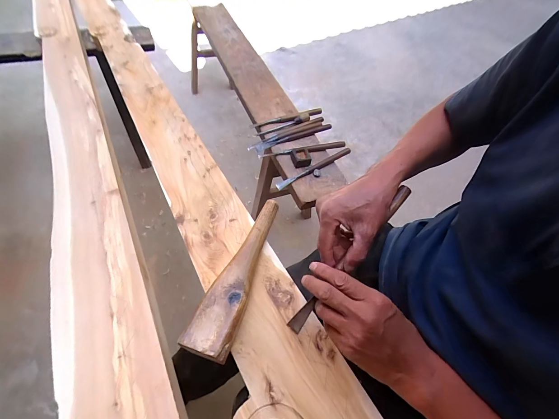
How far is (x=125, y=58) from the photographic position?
81.1cm

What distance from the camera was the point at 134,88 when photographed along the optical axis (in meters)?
0.723

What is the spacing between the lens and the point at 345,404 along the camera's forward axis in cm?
35.7

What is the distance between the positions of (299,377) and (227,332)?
0.118 meters

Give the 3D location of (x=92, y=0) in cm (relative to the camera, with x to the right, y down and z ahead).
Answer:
(-70.1, -78.4, 102.1)

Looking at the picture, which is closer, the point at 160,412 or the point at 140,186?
the point at 160,412

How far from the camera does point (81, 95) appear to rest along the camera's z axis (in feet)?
2.283

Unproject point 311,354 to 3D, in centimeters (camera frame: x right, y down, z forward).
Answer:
(4.6, 20.8, 38.9)

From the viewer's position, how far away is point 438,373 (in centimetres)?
29.2

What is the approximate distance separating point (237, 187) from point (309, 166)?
0.642m

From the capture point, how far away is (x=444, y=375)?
0.290 m

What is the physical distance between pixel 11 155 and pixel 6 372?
36.72 inches

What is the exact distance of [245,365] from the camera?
0.377 meters

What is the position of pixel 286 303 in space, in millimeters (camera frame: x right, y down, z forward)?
(10, 148, 429)

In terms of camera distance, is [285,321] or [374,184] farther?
[285,321]

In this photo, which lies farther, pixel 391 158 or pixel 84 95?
pixel 84 95

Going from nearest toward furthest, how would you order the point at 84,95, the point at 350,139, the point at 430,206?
the point at 84,95
the point at 430,206
the point at 350,139

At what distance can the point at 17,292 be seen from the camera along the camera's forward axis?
95.3 centimetres

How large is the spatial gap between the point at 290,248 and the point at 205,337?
889 millimetres

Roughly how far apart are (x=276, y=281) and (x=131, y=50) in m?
0.835

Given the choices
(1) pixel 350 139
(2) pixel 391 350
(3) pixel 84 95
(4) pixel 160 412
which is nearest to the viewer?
(2) pixel 391 350

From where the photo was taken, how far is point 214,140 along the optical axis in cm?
142.5

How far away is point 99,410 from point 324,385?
0.935 ft
